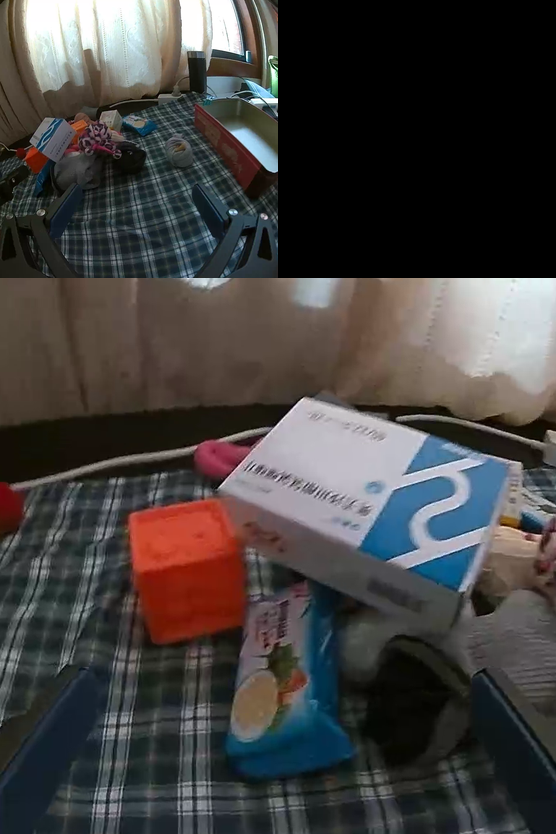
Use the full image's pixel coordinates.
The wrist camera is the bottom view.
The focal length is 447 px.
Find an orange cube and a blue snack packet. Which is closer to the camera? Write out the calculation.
Orange cube: pixel (186, 570), depth ≈ 19.6 cm
Blue snack packet: pixel (281, 704), depth ≈ 16.3 cm
Comparison: 16.3 < 19.6
Closer to the camera: blue snack packet
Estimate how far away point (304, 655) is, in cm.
17.3
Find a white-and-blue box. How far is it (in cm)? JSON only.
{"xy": [368, 509], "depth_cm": 17.1}
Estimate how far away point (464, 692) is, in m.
0.156
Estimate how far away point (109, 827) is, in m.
0.139
